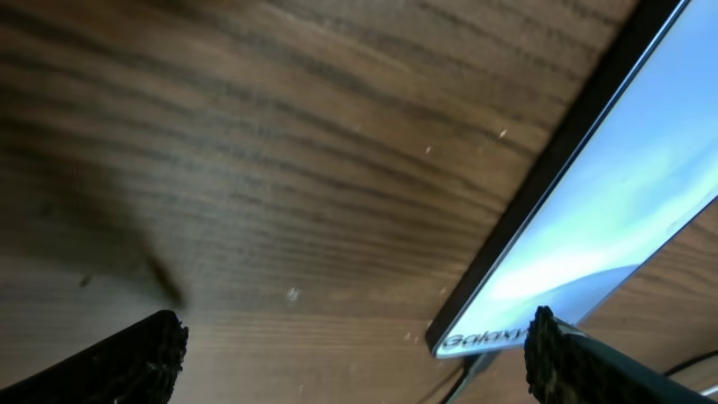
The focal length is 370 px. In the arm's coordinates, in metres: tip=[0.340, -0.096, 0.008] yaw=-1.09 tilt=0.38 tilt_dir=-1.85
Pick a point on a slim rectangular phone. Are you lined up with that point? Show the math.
Slim rectangular phone: pixel (622, 183)
Spot straight below the gripper: (338, 271)
Offset right in the picture ≈ 0.084 m
Offset up in the picture ≈ 0.024 m
Picture right, in the arm's axes = (cos(yaw), sin(yaw)) = (cos(-1.09), sin(-1.09)) = (0.462, -0.887)
Picture up, in the arm's axes = (-sin(yaw), cos(yaw)) = (0.887, 0.462)
Move = offset right × picture right + offset up × picture up = 0.084 × (0.462, -0.887) + 0.024 × (0.887, 0.462) = (0.060, -0.063) m
Goal = tip + move = (0.340, -0.096) + (0.060, -0.063) = (0.400, -0.159) m
Length of the move = √(0.060² + (-0.063)²) = 0.087 m
Lined up (within 0.02 m)? 0.087 ≥ 0.02, so no
